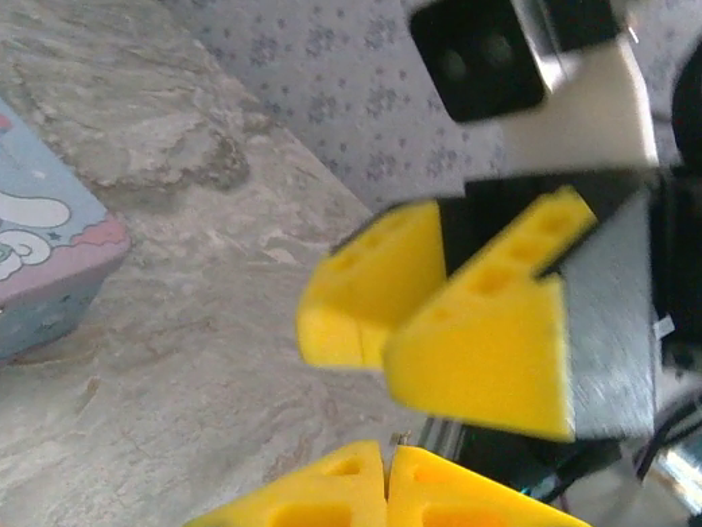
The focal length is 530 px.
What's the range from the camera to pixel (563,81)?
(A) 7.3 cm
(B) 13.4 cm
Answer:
B
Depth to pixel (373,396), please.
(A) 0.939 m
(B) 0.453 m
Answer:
B
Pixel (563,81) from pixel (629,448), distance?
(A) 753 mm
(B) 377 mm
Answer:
A
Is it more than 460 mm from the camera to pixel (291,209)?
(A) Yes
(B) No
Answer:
A
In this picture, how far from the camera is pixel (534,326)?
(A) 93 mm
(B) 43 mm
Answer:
A
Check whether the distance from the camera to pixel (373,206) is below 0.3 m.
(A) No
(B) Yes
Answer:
A
